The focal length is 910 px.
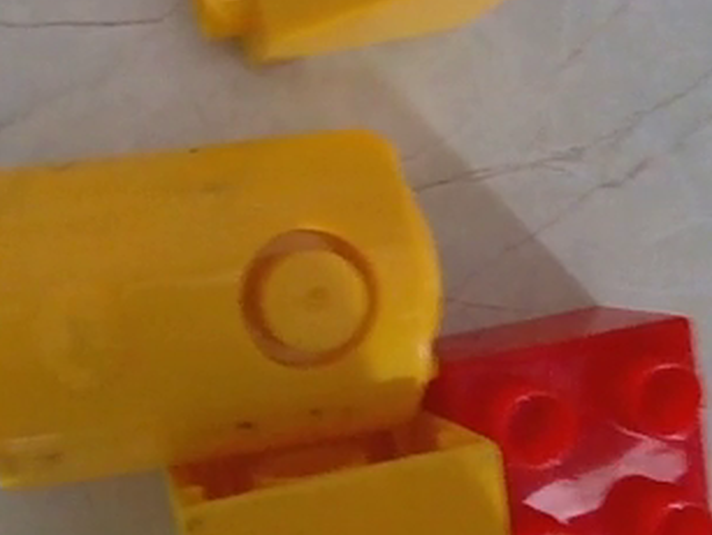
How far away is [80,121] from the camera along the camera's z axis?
0.107m

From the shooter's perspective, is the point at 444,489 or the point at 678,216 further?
the point at 678,216

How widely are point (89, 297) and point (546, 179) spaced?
68 millimetres

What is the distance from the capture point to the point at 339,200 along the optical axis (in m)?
0.090

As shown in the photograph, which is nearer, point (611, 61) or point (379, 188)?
point (379, 188)

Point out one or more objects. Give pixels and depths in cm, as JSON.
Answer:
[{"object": "red four-stud brick", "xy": [606, 464], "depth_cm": 10.4}]

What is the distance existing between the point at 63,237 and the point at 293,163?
0.024 meters

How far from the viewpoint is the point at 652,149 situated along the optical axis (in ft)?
0.423

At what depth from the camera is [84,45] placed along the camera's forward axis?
0.352 feet

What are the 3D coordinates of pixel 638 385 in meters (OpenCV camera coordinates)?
(0.031, 0.013, 0.103)

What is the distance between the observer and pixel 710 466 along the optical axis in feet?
0.437

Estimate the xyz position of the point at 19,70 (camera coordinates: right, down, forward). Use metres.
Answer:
(-0.039, -0.023, 0.105)

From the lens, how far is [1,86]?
105mm

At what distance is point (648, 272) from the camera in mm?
129

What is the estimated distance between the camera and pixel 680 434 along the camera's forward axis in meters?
0.105

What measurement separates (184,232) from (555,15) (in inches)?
2.56

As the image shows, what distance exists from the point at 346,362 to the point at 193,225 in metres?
0.019
